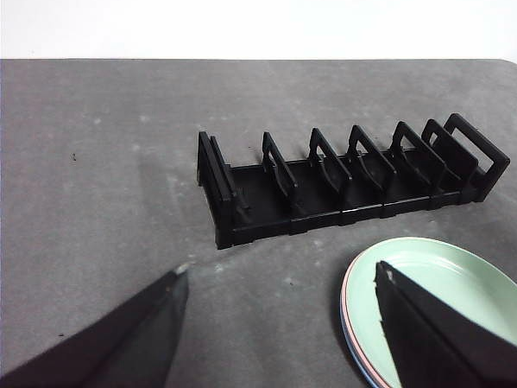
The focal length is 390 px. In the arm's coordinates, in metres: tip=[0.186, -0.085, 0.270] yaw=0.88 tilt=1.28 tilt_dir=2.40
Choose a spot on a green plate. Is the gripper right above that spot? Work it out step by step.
Green plate: pixel (440, 276)
Going straight down, the gripper lands: below the image
Offset right in the image ≈ 0.219 m
Offset up in the image ≈ 0.214 m
Image right, in the arm's axes = (cos(yaw), sin(yaw)) = (cos(0.88), sin(0.88)) = (0.637, 0.771)
Image up, in the arm's axes = (-sin(yaw), cos(yaw)) = (-0.771, 0.637)
Move = offset right × image right + offset up × image up = 0.219 × (0.637, 0.771) + 0.214 × (-0.771, 0.637) = (-0.025, 0.305) m
Target = tip + move = (0.186, -0.085) + (-0.025, 0.305) = (0.161, 0.220) m
Distance to move = √((-0.025)² + 0.305²) = 0.306 m
Lined up (within 0.02 m)? 0.306 ≥ 0.02, so no
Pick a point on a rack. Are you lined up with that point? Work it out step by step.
Rack: pixel (345, 181)
Going straight down, the gripper lands: below the image
Offset right in the image ≈ 0.099 m
Offset up in the image ≈ 0.284 m
Image right, in the arm's axes = (cos(yaw), sin(yaw)) = (cos(0.88), sin(0.88)) = (0.637, 0.771)
Image up, in the arm's axes = (-sin(yaw), cos(yaw)) = (-0.771, 0.637)
Move = offset right × image right + offset up × image up = 0.099 × (0.637, 0.771) + 0.284 × (-0.771, 0.637) = (-0.156, 0.257) m
Target = tip + move = (0.186, -0.085) + (-0.156, 0.257) = (0.030, 0.172) m
Distance to move = √((-0.156)² + 0.257²) = 0.301 m
Lined up (within 0.02 m)? 0.301 ≥ 0.02, so no
